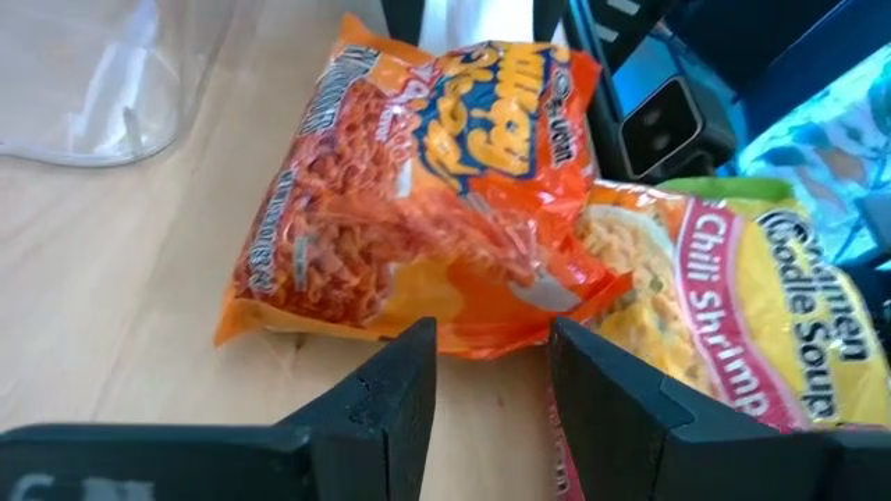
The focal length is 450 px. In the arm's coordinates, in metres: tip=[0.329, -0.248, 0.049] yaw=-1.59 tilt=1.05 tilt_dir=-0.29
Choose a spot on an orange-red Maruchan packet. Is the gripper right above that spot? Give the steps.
Orange-red Maruchan packet: at (425, 201)
Going straight down, the gripper lands at: (416, 398)
Error right in the picture ~ -0.020 m
Error up in the picture ~ 0.036 m
Picture right, in the arm's axes = (cos(yaw), sin(yaw)) = (cos(-1.59), sin(-1.59)) = (-0.019, -1.000)
Picture up, in the arm's axes = (-sin(yaw), cos(yaw)) = (1.000, -0.019)
Move = error right * picture right + error up * picture up = -0.020 * (-0.019, -1.000) + 0.036 * (1.000, -0.019) = (0.036, 0.019) m
Target = tip + move = (0.329, -0.248) + (0.036, 0.019) = (0.365, -0.229) m
Length of the move = sqrt(0.036**2 + 0.019**2) = 0.041 m
Lined up (within 0.02 m)? 0.041 >= 0.02, so no
